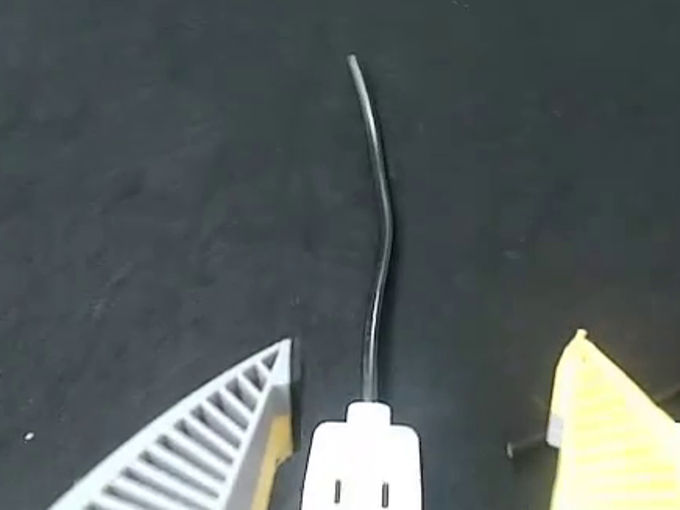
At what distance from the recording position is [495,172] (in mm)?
236

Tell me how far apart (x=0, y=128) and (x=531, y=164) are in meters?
0.186

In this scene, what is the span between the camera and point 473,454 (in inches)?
7.78

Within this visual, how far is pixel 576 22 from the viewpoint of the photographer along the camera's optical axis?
0.263 metres

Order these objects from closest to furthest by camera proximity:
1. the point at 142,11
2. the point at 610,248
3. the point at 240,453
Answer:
the point at 240,453
the point at 610,248
the point at 142,11

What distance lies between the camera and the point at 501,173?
9.29 inches

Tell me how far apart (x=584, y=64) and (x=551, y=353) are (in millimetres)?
110

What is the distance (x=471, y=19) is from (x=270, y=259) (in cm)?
12.3

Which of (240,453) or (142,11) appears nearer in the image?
(240,453)

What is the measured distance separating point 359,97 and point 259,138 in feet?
0.126

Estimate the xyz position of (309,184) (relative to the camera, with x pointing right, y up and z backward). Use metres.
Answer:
(-0.010, 0.023, -0.236)

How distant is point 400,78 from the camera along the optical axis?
0.255 metres

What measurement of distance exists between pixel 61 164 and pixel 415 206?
0.122 metres

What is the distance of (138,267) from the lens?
0.225 m

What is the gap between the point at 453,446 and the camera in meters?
0.199

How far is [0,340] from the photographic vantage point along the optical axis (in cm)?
21.6

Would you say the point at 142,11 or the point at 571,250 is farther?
the point at 142,11

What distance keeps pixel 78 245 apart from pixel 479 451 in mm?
139

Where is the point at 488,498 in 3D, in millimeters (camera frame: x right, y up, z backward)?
(40, -65, -193)

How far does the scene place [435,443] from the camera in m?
0.199

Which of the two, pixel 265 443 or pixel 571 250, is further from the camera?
pixel 571 250

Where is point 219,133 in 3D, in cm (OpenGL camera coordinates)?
(-4.2, 4.3, -24.7)

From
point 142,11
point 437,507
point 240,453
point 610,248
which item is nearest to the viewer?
point 240,453
